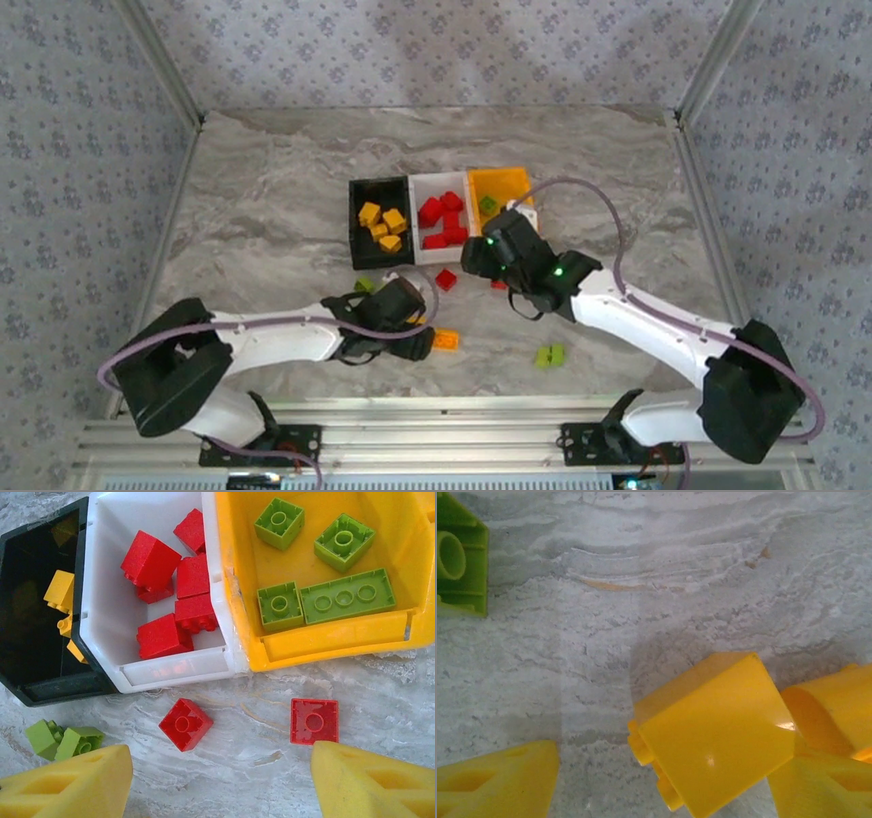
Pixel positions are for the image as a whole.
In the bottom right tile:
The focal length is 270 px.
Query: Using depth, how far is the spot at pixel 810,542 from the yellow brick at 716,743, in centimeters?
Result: 9.2
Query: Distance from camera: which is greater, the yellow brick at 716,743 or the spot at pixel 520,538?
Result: spot at pixel 520,538
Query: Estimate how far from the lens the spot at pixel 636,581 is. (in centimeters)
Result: 9.9
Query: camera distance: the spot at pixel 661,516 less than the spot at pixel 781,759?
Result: No
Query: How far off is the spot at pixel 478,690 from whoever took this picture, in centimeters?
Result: 9.3
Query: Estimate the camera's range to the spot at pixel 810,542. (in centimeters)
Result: 10.8
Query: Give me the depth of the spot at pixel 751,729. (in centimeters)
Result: 7.1
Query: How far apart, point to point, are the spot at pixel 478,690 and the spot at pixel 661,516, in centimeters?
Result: 9.2
